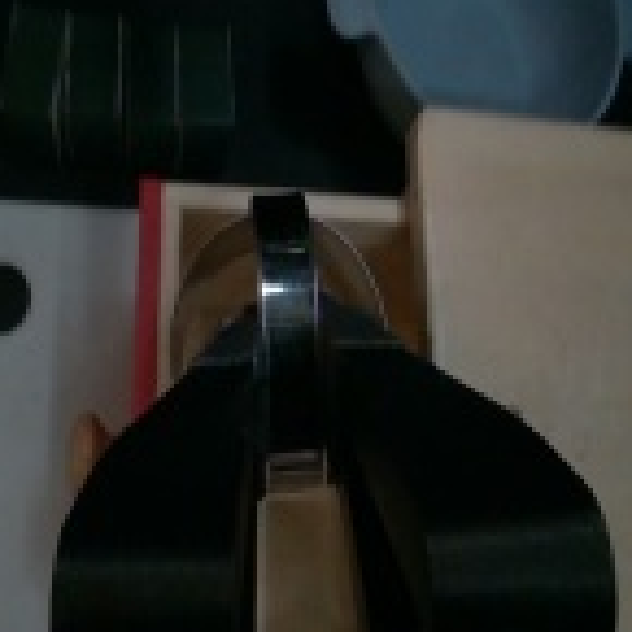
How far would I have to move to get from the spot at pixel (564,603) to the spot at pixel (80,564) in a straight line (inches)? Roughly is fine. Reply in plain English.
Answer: The vector from the spot at pixel (564,603) to the spot at pixel (80,564) has a length of 2 inches.
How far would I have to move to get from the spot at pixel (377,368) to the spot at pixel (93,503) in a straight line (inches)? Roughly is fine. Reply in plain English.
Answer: The vector from the spot at pixel (377,368) to the spot at pixel (93,503) has a length of 2 inches.
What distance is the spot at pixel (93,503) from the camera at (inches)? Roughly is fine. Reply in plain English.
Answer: The spot at pixel (93,503) lies at roughly 3 inches from the camera.
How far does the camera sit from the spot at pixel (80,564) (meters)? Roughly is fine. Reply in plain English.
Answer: The z-distance from the camera to the spot at pixel (80,564) is 0.07 meters.
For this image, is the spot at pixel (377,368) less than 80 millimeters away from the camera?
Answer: No
